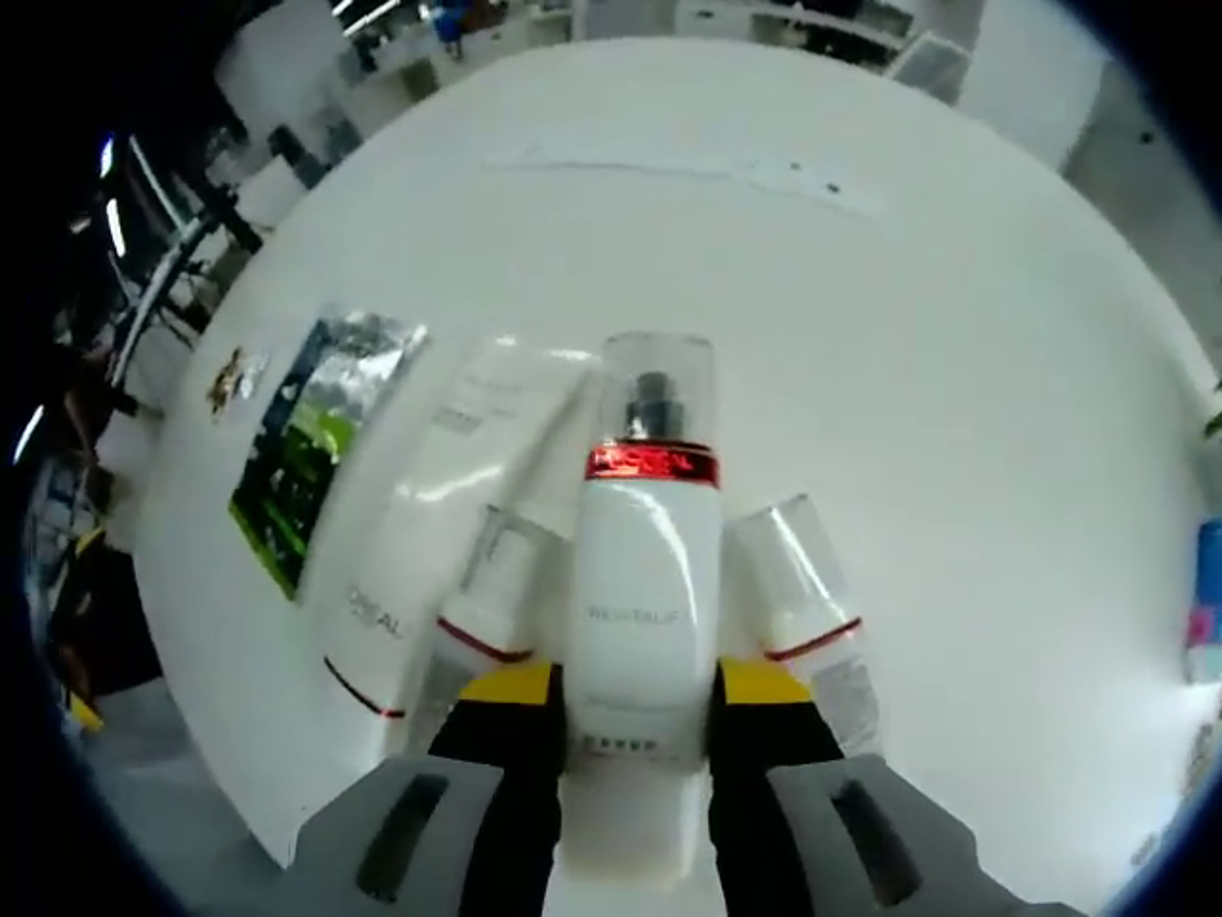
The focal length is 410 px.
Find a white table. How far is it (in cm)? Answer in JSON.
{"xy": [917, 306], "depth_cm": 15.6}
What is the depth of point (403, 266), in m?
0.208
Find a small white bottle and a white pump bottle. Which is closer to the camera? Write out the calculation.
Small white bottle: at (482, 597), depth ~ 11.4 cm
White pump bottle: at (642, 612), depth ~ 8.9 cm
Comparison: 8.9 < 11.4
Answer: white pump bottle
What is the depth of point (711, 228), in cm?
18.3
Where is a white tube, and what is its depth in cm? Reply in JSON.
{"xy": [411, 554], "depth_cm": 12.2}
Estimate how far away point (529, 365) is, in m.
0.166
